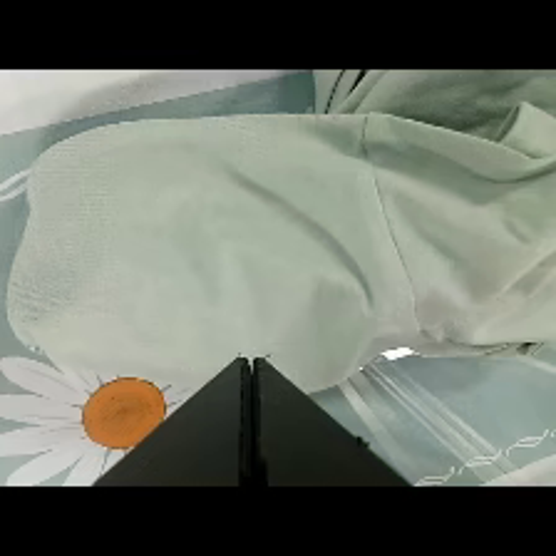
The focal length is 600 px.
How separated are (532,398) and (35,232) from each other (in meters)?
0.303

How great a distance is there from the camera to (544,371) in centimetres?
36.3

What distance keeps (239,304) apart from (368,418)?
0.113m

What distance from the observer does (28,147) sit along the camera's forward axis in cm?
22.9

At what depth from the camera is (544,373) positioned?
1.193 ft

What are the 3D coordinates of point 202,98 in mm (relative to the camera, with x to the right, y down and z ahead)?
(-23, -78, 244)

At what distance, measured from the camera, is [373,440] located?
33.8 cm

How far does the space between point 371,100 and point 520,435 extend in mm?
239

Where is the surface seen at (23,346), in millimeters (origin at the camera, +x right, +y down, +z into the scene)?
(-99, 25, 252)

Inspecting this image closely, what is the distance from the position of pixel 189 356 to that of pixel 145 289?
0.038 m

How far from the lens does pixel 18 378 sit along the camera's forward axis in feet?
0.838

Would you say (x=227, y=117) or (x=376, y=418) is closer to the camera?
(x=227, y=117)

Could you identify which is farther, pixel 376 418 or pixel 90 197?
pixel 376 418

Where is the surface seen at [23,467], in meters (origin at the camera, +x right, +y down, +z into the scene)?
(-0.106, 0.081, 0.269)

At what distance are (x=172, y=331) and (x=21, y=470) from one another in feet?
0.305

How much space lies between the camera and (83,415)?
270 millimetres

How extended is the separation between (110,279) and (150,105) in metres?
0.073

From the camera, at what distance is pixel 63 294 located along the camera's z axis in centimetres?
24.9

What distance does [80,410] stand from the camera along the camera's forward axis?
0.883 ft

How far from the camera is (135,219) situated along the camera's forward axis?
0.810ft
